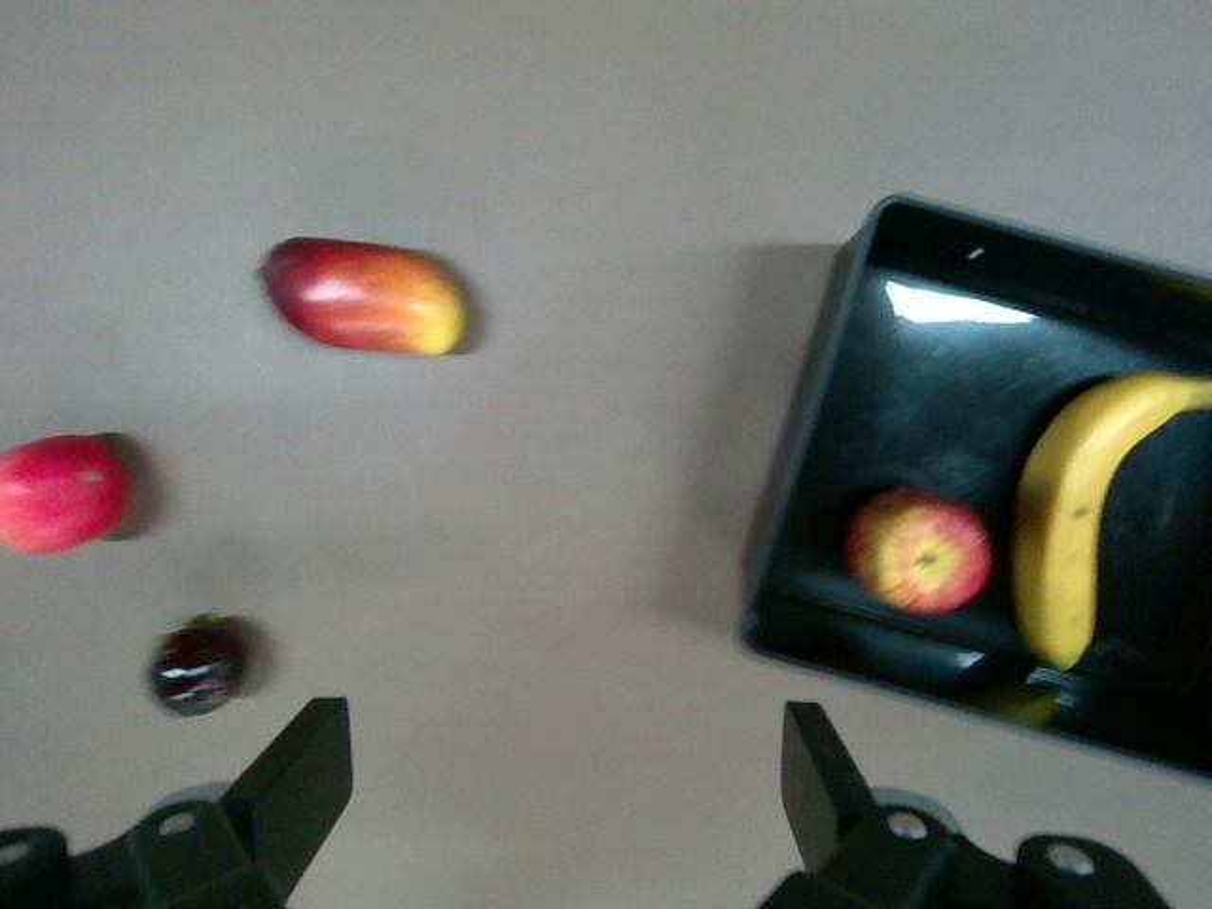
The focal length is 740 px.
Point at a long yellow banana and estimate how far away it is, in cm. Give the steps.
Location: (1080, 453)
Edges: (1019, 628), (1150, 374)
Span in the image = sqrt((1150 - 1019)**2 + (628 - 374)**2) = 286 px
Real span ~ 16.9 cm
Depth = focal length * real span / span in the image = 740 * 16.9 / 286 = 43.7 cm
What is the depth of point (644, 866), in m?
0.53
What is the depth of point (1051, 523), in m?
0.42
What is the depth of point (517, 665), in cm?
51.1
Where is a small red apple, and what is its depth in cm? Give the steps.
Location: (919, 550)
Edges: (901, 607), (937, 497)
Span in the image = sqrt((937 - 901)**2 + (607 - 497)**2) = 116 px
Real span ~ 6.5 cm
Depth = focal length * real span / span in the image = 740 * 6.5 / 116 = 41.5 cm
